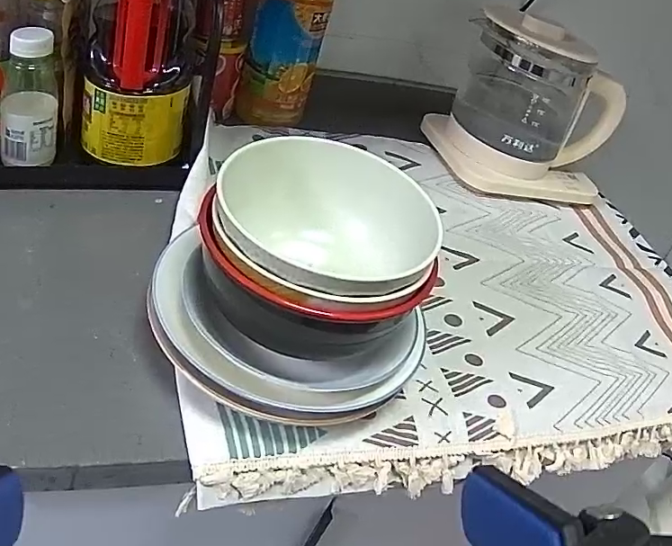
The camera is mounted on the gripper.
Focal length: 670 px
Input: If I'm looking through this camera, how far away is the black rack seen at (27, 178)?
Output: 0.551 m
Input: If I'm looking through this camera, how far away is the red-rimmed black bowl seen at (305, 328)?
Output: 0.401 m
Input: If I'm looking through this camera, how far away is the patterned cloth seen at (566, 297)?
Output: 0.658 m
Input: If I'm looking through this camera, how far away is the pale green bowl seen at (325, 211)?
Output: 0.491 m
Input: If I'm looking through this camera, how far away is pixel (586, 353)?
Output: 0.600 m
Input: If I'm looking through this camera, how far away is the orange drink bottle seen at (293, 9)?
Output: 0.654 m
